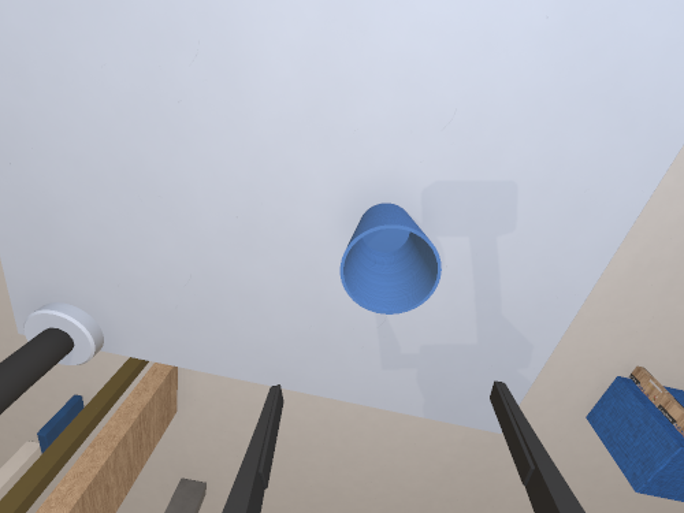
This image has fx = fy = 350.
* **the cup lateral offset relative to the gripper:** right by 29 mm
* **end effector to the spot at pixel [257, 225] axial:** 267 mm
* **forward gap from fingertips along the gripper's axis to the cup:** 233 mm
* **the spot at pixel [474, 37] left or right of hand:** right
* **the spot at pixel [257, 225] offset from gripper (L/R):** left by 118 mm
